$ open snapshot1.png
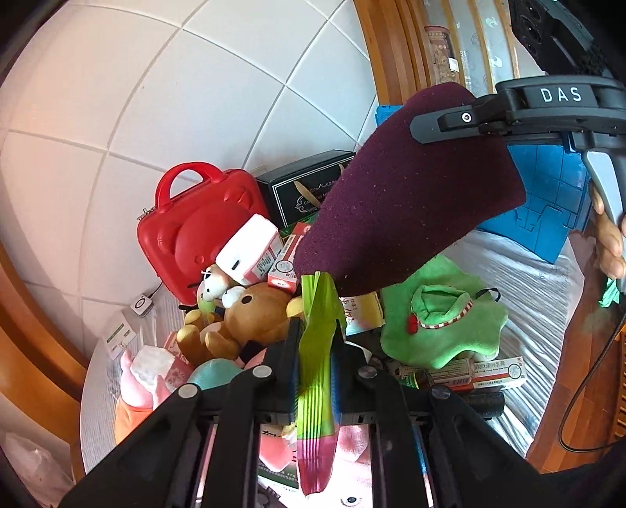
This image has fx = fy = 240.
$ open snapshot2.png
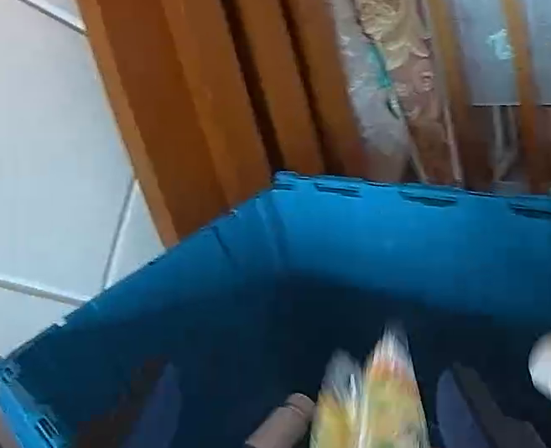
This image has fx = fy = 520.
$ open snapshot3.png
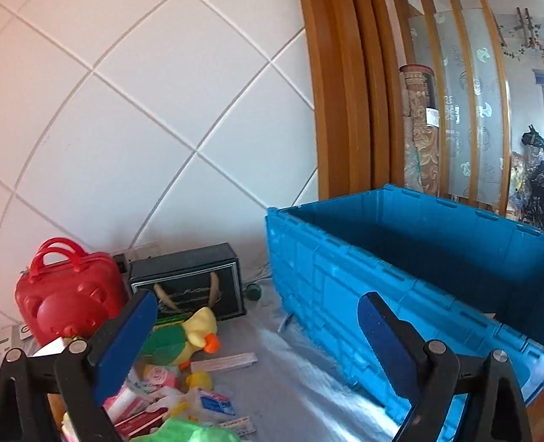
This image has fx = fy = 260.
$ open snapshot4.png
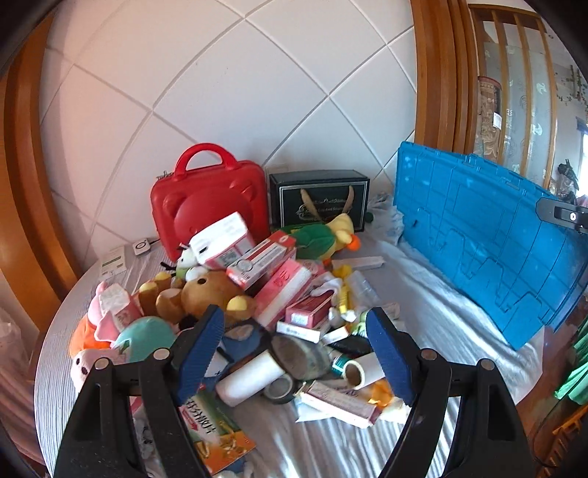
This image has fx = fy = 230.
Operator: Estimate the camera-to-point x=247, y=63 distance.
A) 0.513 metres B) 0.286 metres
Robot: A
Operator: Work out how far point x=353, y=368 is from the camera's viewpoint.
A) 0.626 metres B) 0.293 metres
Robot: B
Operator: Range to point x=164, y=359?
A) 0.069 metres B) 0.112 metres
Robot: A
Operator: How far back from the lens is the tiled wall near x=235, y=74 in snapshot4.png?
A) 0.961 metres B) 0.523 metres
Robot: B
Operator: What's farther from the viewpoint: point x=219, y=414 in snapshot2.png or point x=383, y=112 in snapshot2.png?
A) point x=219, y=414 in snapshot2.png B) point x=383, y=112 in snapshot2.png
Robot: B
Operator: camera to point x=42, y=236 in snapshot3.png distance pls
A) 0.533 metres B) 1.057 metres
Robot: A
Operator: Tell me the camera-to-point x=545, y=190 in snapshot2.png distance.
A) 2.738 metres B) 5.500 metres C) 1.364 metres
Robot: C
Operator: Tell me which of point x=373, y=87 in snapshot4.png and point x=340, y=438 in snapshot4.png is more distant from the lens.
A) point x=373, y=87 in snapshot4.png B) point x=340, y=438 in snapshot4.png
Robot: A
